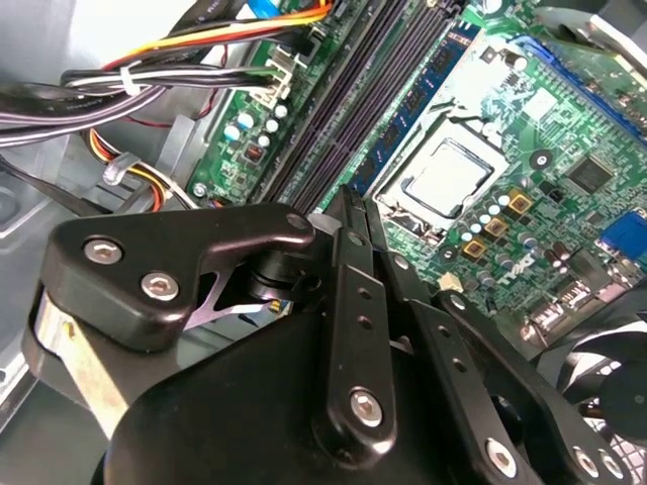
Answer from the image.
Looking at point [150, 57] and point [81, 325], the one further back is point [150, 57].
Point [313, 150] lies at roughly 211mm from the camera.
From the viewpoint of this photo, point [155, 362] is 72mm away.
